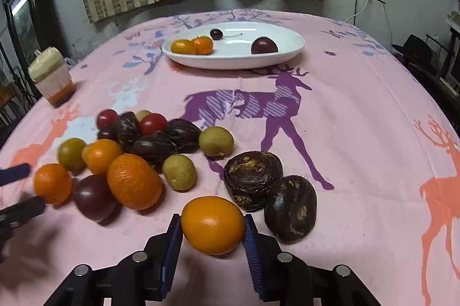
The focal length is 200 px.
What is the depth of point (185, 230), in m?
0.108
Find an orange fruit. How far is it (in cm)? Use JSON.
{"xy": [212, 222], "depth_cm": 10.0}
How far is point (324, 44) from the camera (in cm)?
32.4
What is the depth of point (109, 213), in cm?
13.7
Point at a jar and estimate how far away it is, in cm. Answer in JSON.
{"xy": [55, 78], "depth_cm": 26.8}
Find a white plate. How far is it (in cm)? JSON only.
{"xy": [218, 60], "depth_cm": 23.0}
